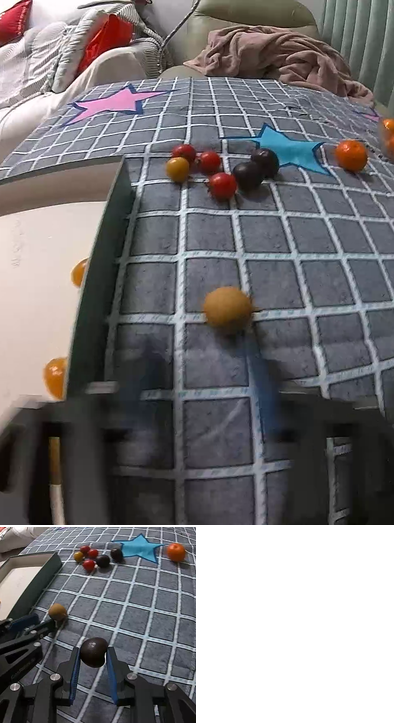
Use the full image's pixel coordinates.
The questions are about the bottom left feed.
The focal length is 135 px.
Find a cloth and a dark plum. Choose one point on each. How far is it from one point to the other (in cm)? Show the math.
Cloth: pixel (139, 604), depth ≈ 18.3 cm
Dark plum: pixel (94, 654), depth ≈ 11.0 cm
Difference in the image plane ≈ 8.3 cm
Depth difference = 18.3 - 11.0 = 7.3 cm
Straight-line distance = √(difference in the image plane² + depth difference²) = √(8.3² + 7.3²) = 11.1 cm
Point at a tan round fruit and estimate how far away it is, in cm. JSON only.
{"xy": [57, 611], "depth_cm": 18.4}
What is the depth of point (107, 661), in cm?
10.5
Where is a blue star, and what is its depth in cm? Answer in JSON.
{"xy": [141, 547], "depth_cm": 23.8}
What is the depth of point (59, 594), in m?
0.23
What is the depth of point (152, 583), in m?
0.20
